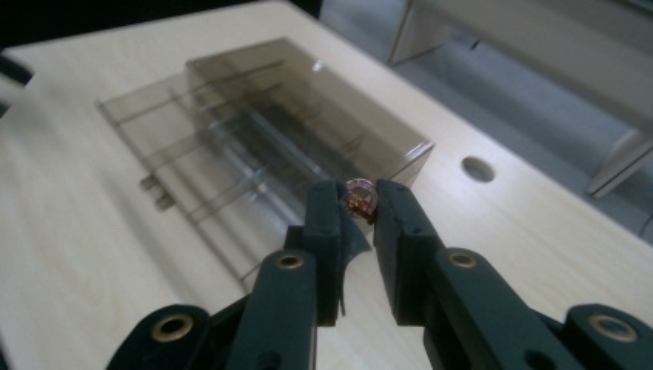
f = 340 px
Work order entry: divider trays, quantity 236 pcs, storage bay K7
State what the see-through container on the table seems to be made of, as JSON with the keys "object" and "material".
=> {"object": "see-through container", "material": "clear plastic"}
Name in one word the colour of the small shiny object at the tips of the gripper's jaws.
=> Copper
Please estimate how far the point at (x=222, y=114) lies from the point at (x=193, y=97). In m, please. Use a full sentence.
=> The vector from the point at (x=222, y=114) to the point at (x=193, y=97) has a length of 0.038 metres.
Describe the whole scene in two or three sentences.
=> A dark gripper with brass-coloured rings at its joints reaches over a pale wood-look table, with a small shiny coppery object between its jaw tips. Behind it on the table sits a clear, smoky-tinted container with dividers inside. A round hole is visible in the tabletop, and a grey floor and other furniture can be seen beyond the table's edge.
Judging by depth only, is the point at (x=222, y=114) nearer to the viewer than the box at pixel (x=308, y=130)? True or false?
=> True
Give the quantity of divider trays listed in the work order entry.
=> 236 pcs
